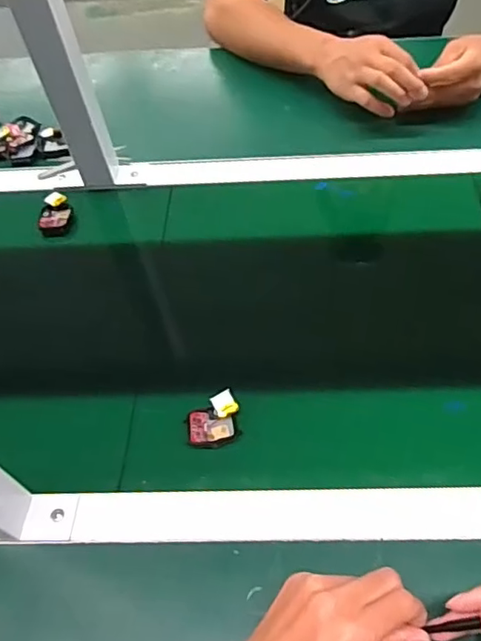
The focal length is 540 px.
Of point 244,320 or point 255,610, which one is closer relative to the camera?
point 255,610

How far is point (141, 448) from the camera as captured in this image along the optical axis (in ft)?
1.548

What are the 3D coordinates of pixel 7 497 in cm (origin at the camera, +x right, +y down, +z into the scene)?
(-17.7, 13.6, 41.3)

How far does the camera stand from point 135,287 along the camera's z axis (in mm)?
854

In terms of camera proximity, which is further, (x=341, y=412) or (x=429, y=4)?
(x=429, y=4)

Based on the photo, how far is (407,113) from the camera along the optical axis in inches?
29.00

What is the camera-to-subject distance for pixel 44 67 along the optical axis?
1.936ft

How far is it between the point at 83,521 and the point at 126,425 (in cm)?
9.0

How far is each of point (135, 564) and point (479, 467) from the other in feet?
0.944

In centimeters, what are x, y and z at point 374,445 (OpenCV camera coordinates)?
(11.3, 10.6, 43.7)

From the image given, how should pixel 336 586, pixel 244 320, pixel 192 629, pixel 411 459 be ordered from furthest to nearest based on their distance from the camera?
pixel 244 320, pixel 411 459, pixel 192 629, pixel 336 586

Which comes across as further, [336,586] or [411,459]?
[411,459]

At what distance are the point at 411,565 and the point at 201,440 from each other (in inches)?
7.84

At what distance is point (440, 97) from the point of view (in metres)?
0.702

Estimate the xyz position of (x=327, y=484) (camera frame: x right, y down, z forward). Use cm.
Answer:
(7.3, 13.8, 43.5)

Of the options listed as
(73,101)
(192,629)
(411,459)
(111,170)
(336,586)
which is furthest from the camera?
(111,170)

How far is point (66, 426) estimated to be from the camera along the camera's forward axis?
1.574 feet

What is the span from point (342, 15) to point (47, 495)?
0.911 metres

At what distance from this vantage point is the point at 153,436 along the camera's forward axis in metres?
0.474

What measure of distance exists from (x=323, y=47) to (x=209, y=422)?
532 mm

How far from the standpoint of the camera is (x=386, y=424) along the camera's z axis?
1.439 ft

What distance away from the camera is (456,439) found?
43.3 centimetres

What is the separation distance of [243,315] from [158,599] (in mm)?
571
